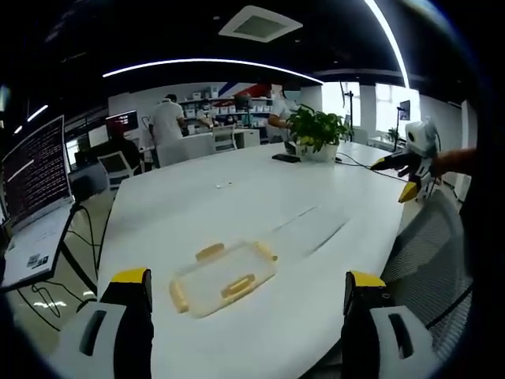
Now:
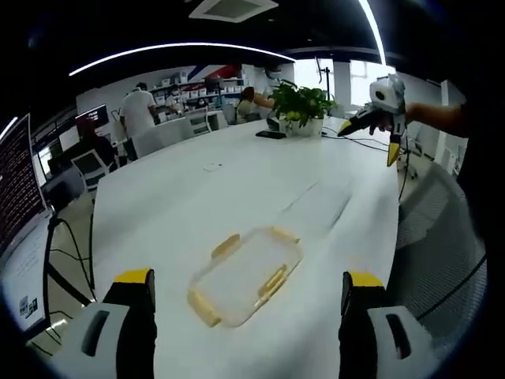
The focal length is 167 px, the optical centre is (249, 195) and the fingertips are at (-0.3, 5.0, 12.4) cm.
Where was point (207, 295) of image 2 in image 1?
[184, 288]
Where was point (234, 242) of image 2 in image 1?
[218, 249]
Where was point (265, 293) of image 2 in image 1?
[229, 295]
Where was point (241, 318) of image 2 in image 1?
[206, 311]
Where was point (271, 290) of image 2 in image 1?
[236, 294]
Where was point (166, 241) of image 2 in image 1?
[166, 241]
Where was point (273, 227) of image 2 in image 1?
[257, 242]
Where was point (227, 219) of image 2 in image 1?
[221, 230]
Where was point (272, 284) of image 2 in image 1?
[237, 289]
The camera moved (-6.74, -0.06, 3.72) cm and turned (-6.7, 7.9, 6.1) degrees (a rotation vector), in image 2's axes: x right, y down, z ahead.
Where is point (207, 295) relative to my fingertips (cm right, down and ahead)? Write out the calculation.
Same point in image 1: (184, 288)
Lens distortion: too large to triangulate
Depth ≈ 20.9 cm
Right of the camera ≈ -6.3 cm
Down from the camera ≈ 14.8 cm
From the fingertips = (right, down, depth) - fingertips = (-6.3, 14.8, 20.9) - (-0.3, 5.0, 12.4) = (-6.0, 9.8, 8.5) cm
Between the fingers? no
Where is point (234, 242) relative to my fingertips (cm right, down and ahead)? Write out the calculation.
Same point in image 1: (218, 249)
Lens distortion: small
Without the rotation = (218, 249) rotated by (6.7, -7.9, -6.1) degrees = (200, 234)
Parallax in x = 200 - 234 = -34 px
Pixels from centre = 200 - 249 = -49 px
Depth = (focal length * move right - pixels from centre * move ahead) / parallax = (167 * (-6.74) - (-49) * 3.72) / (-34) = (-1125.58 - (-182.28)) / (-34) = -943.3 / (-34) = 27.7 cm
Right of the camera = (x - centre x) * depth / focal length = (234 - 249) * 27.7 / 167 = -2.5 cm
Down from the camera = (y - centre y) * depth / focal length = (242 - 195) * 27.7 / 167 = 7.8 cm
From the fingertips = (right, down, depth) - fingertips = (-2.5, 7.8, 27.7) - (-0.3, 5.0, 12.4) = (-2.2, 2.8, 15.3) cm
Between the fingers? no
